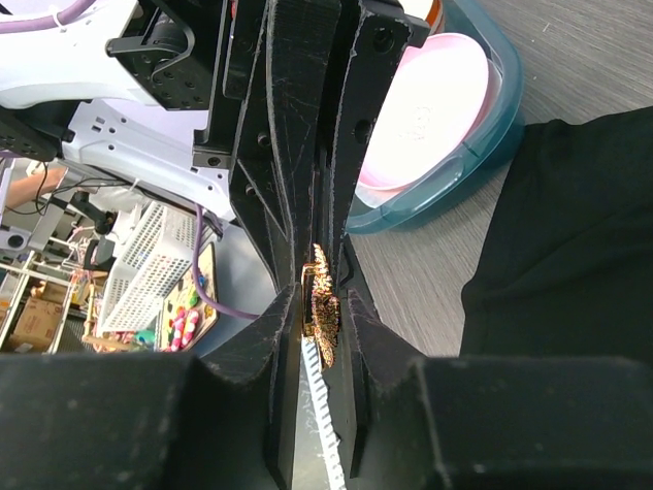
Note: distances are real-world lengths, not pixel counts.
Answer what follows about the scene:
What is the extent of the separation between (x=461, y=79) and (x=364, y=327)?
1.332 feet

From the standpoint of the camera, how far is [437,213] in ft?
1.480

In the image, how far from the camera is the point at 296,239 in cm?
15.4

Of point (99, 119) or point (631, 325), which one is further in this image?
point (99, 119)

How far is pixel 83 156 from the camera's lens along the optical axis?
16.39 inches

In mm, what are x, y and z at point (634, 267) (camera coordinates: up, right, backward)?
(-16, 222, -286)

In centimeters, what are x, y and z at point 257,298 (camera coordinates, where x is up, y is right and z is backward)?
(-9.0, -11.5, -67.7)

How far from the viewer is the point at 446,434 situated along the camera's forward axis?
32 mm

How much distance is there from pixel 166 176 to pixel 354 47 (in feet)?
1.201

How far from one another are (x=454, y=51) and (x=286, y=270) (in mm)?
388

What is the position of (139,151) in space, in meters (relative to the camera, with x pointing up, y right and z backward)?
(0.101, -0.201, -0.434)

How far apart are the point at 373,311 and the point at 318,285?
1.091ft

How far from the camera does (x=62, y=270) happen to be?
4.037 metres

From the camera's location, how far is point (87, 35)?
0.280 meters

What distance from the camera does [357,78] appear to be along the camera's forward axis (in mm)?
148

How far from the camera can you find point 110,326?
97.1cm

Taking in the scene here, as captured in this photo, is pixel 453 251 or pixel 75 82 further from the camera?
pixel 453 251

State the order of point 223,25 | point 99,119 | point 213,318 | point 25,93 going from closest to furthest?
point 223,25 → point 25,93 → point 99,119 → point 213,318

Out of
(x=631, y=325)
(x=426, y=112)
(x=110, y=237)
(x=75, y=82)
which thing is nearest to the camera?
(x=631, y=325)

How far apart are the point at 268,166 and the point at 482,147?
0.771 ft

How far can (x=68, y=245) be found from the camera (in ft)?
13.410

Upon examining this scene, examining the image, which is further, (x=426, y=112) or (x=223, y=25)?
(x=426, y=112)

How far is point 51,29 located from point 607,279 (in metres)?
0.453
